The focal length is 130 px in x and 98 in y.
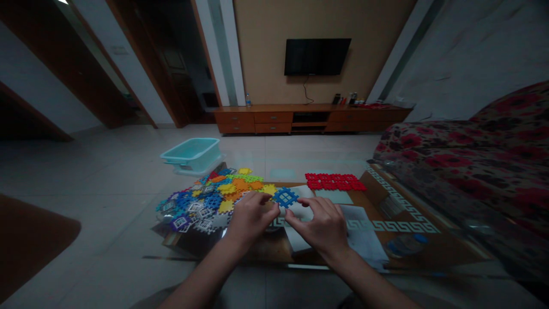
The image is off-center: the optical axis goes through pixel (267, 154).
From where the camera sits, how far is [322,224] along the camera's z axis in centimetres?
23.7

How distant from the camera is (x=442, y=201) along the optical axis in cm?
78.7

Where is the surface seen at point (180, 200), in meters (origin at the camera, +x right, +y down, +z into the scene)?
(-0.318, 0.223, 0.485)

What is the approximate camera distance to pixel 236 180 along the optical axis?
566 mm

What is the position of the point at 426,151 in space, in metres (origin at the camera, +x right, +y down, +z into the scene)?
(0.999, -0.019, 0.829)

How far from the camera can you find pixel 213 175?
0.626 metres

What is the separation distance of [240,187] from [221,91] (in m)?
1.937

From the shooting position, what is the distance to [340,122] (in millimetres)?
1831

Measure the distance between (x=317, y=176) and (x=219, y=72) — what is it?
6.653 ft

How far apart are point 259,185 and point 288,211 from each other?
0.257m

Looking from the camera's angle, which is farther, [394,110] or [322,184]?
[394,110]

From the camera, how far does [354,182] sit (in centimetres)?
55.8

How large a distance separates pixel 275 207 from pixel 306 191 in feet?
1.431

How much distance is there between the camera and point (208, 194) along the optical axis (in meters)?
0.488

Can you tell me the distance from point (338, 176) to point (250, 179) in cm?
39.2

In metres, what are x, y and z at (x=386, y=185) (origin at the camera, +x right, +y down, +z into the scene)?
(0.493, 0.175, 0.550)

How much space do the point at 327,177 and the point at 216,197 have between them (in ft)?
1.531

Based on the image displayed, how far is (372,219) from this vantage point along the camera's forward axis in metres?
0.768

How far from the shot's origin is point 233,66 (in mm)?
1633
